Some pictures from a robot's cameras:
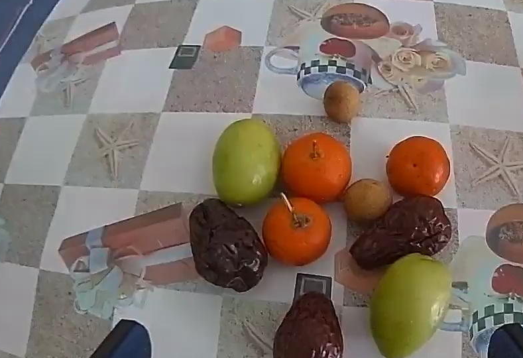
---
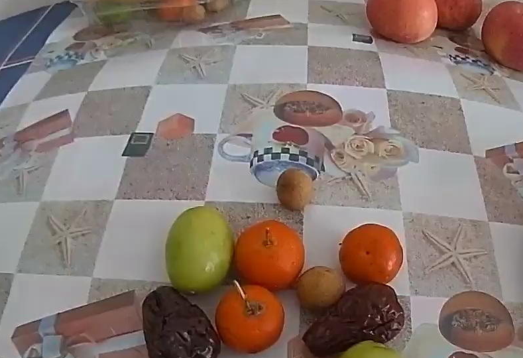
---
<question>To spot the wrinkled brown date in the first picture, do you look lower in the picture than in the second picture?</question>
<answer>No</answer>
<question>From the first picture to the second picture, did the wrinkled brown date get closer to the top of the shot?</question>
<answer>No</answer>
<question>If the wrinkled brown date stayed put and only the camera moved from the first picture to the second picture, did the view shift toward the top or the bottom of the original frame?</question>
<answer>The top</answer>
